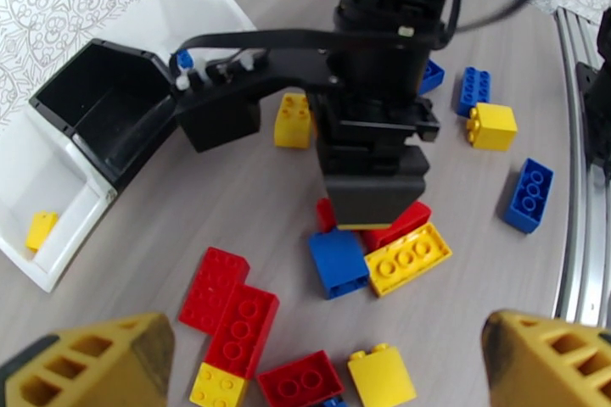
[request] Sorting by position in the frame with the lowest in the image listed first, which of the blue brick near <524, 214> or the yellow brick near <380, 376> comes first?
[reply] The yellow brick.
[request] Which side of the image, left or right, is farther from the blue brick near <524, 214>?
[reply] Left.
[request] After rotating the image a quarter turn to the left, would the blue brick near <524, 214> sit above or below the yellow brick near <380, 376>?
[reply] Above.
